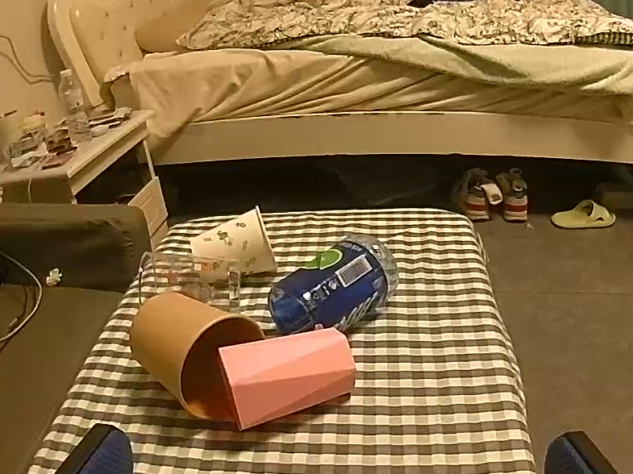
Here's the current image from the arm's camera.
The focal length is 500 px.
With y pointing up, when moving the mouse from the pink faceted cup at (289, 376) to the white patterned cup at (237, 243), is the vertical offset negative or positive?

Positive.

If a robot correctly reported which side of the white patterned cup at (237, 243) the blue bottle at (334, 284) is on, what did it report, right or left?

Right.

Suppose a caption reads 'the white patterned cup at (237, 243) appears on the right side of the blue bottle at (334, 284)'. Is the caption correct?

No.

